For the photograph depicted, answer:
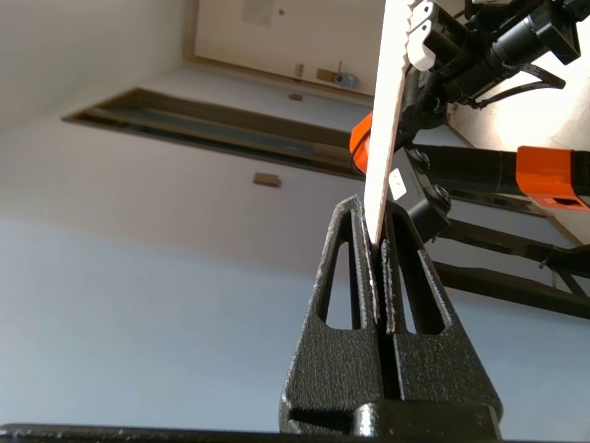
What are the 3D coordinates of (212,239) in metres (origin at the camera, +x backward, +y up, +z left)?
(-1.026, -0.044, 0.204)

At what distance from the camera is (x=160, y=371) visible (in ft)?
3.512

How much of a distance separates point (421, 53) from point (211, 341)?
0.872 meters

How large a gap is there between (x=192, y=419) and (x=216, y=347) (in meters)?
0.266

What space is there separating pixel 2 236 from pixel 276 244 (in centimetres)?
60.4

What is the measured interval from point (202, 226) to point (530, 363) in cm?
103.6

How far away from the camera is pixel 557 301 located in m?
0.260

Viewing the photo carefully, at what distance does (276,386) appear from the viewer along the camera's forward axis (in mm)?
1096

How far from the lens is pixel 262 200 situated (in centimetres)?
124.0

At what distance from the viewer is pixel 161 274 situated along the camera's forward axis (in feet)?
3.151

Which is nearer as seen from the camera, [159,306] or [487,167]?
[487,167]

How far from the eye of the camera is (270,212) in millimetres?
1192

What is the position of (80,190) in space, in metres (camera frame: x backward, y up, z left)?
(-1.080, 0.080, 0.550)

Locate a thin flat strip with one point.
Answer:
(388, 111)

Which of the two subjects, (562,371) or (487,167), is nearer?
(487,167)

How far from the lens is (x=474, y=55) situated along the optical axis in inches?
15.79

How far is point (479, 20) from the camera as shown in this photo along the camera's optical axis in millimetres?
382
